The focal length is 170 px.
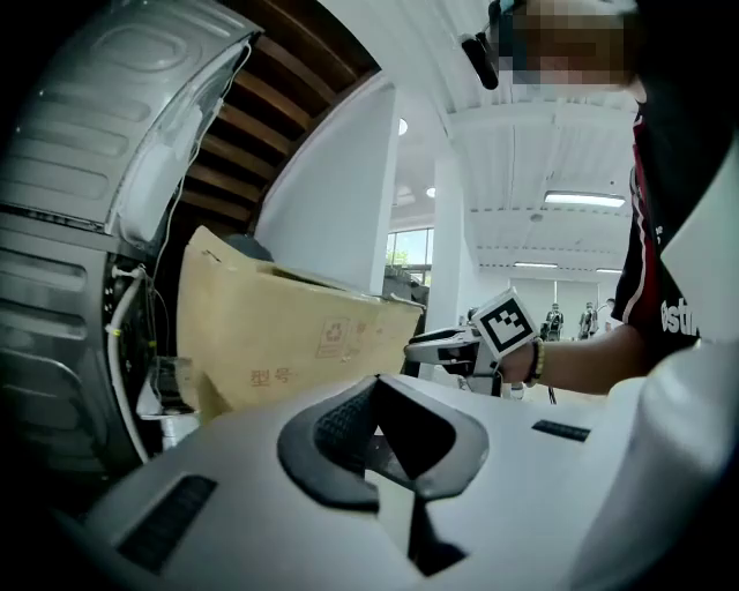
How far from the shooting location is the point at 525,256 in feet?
13.416

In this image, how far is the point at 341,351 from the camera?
296mm

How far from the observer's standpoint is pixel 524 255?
4.070 m

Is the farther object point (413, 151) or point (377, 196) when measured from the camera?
point (413, 151)

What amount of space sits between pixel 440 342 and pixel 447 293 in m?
1.243

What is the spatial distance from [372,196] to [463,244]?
1052mm

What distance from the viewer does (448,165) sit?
1474 mm

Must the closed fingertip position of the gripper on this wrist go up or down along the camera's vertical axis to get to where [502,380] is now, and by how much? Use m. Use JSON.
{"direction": "down", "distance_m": 0.074}

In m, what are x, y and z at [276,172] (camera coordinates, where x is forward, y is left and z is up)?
(1.281, 0.859, 1.101)

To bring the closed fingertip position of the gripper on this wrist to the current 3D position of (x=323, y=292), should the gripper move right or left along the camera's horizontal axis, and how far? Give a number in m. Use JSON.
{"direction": "left", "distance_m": 0.076}

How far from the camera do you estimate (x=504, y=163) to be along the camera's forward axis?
1553mm

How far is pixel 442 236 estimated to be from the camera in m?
1.456

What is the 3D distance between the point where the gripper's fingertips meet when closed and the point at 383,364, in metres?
0.332

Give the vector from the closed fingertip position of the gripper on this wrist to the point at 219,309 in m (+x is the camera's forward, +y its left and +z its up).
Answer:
(0.046, 0.174, 0.035)

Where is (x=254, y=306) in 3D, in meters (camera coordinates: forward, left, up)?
(0.183, 0.137, -0.015)

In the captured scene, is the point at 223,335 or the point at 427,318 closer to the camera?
the point at 223,335

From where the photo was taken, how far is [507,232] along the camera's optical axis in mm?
3201

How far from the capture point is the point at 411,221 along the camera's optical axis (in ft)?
13.207

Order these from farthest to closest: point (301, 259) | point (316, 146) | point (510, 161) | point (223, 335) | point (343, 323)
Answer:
point (510, 161) > point (316, 146) > point (301, 259) > point (343, 323) > point (223, 335)

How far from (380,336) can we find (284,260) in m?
1.109

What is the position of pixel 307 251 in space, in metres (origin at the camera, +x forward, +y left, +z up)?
(1.033, 0.395, 0.265)

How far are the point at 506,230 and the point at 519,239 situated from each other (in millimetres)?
627

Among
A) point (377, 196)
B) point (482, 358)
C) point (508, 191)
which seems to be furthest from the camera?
point (508, 191)

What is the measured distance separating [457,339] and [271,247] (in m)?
1.581

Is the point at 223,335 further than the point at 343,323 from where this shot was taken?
No

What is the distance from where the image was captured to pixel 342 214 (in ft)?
2.940

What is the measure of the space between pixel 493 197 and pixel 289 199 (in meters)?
2.959
